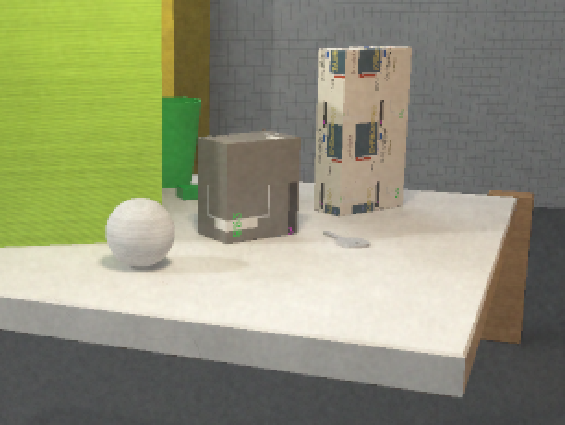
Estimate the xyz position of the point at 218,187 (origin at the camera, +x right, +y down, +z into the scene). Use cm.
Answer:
(-5.7, -2.2, 85.7)

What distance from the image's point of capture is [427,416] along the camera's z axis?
2065 millimetres

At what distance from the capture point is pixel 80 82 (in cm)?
81.6

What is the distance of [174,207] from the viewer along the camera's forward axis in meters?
1.00

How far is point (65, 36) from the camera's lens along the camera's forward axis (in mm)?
804

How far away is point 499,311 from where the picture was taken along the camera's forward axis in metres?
2.52

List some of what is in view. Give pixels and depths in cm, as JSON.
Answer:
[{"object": "ball", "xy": [139, 231], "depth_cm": 74.7}, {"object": "box", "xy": [248, 185], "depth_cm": 86.0}]

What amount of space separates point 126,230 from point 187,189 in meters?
0.30

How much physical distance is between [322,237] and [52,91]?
27.9 cm

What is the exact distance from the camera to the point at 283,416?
6.663 feet

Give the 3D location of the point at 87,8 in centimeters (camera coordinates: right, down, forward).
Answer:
(-16.6, -17.4, 80.5)

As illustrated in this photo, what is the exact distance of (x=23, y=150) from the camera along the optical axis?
32.08 inches

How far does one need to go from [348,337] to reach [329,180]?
1.222 ft

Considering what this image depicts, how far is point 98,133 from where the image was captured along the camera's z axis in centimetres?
83.0
